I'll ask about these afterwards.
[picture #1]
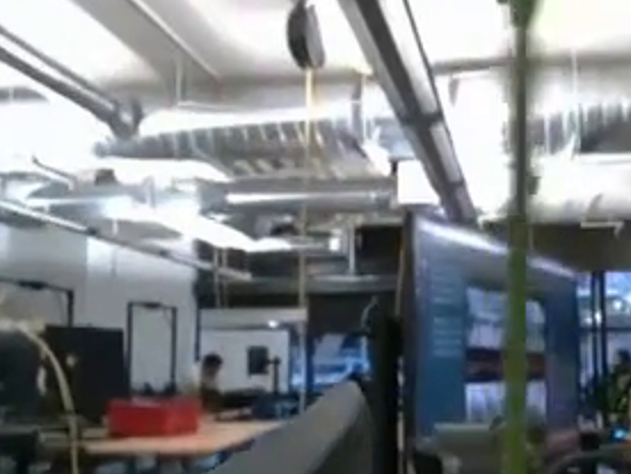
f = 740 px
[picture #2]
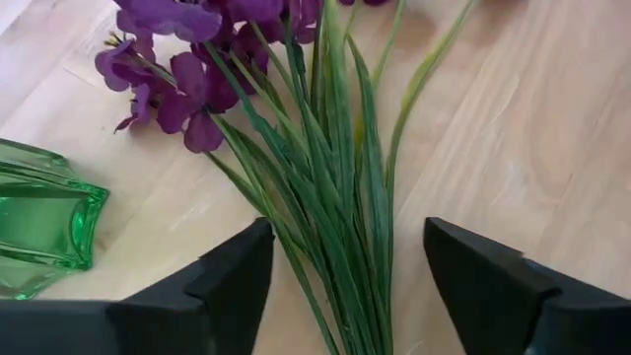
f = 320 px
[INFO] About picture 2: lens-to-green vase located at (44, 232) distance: 0.12 m.
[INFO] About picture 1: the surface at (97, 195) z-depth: 5.62 m.
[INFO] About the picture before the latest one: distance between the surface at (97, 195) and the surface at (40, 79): 1.47 m.
